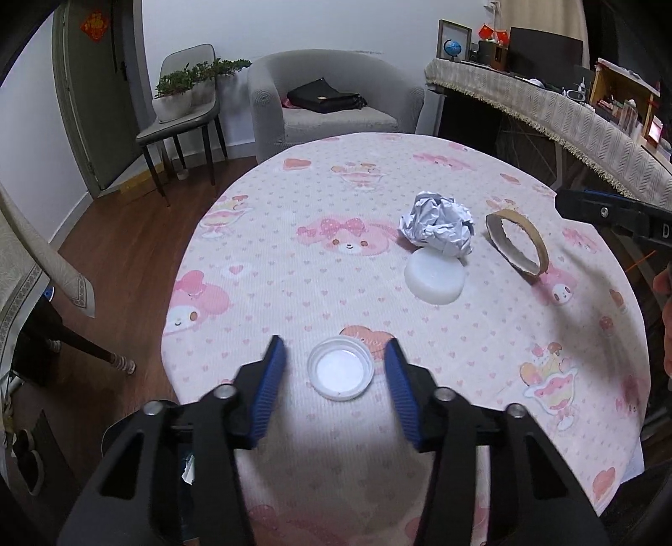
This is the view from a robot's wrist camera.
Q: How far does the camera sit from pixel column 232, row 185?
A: 234mm
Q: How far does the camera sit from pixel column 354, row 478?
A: 86mm
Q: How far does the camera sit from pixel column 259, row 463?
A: 89mm
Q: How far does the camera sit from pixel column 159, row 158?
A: 1285mm
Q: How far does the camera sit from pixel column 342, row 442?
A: 98mm
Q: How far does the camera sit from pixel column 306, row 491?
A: 82mm
